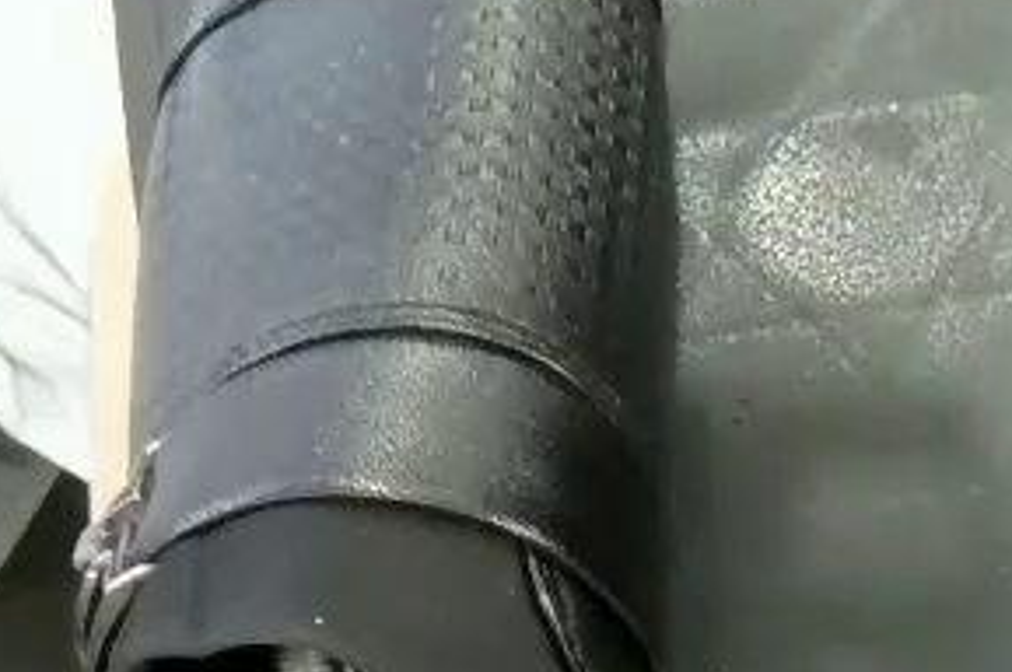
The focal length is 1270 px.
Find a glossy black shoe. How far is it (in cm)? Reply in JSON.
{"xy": [407, 232], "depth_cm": 16.2}
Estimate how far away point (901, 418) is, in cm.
21.3
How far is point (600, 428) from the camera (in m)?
0.15
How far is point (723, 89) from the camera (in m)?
0.22
